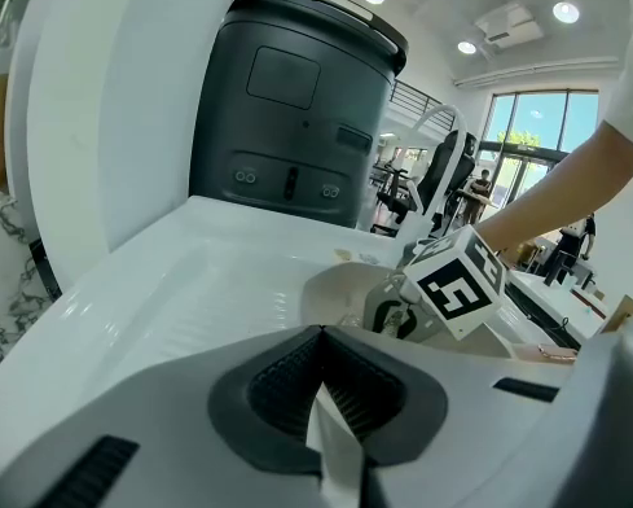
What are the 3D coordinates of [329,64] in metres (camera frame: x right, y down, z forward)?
(0.026, -0.440, 0.329)

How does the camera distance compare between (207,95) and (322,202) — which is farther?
(322,202)

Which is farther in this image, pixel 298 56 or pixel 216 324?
pixel 298 56

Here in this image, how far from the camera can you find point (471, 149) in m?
1.055

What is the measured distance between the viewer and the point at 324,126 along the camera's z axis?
413 millimetres

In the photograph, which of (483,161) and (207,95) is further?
(483,161)

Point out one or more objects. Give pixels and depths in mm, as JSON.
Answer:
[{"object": "dark grey bin", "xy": [290, 118], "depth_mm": 383}]

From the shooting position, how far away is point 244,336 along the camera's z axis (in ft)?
0.682

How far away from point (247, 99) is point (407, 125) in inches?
260.68

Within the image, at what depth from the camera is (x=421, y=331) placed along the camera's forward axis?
0.215m

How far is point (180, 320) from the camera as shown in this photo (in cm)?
19.1

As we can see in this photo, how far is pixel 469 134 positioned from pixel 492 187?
4.882m

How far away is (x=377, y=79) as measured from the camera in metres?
0.383

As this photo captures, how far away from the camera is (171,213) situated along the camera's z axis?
290 mm

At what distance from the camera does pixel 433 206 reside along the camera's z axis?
318 mm

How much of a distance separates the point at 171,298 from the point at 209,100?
0.420 meters

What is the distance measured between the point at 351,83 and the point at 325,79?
0.071 m

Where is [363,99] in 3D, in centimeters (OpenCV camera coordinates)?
(11.9, -39.8, 40.1)
